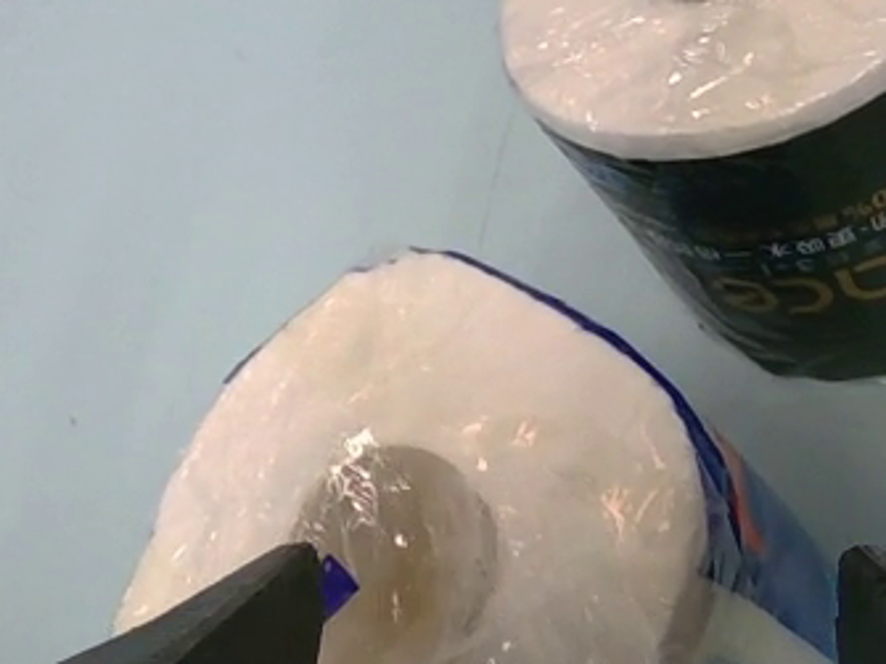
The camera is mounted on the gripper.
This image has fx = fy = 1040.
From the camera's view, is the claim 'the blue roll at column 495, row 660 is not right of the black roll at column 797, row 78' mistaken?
No.
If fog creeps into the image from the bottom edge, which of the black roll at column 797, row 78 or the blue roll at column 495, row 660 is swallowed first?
The blue roll.
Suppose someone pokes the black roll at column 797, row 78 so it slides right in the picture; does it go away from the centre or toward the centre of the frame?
Away from the centre.
